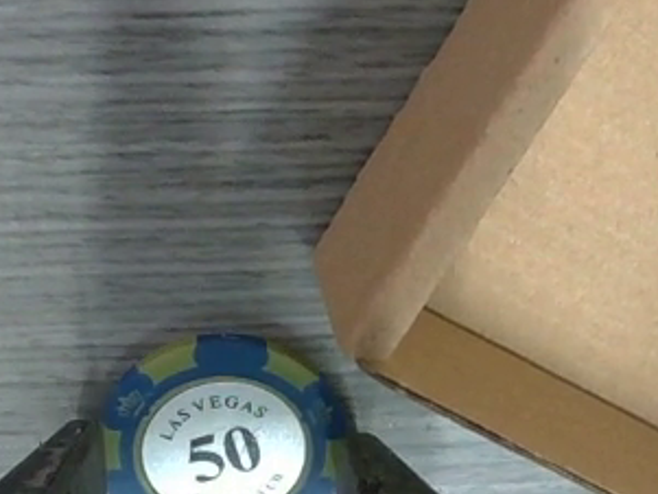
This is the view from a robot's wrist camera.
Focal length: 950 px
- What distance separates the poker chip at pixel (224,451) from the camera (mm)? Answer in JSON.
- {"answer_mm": 144}
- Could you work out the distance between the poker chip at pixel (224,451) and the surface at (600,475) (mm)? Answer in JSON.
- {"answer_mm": 55}
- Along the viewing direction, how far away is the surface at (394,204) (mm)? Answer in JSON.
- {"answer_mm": 115}
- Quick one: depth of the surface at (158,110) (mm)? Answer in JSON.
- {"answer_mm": 128}
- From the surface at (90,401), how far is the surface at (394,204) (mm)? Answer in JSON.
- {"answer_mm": 60}
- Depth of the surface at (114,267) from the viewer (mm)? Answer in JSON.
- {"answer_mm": 135}
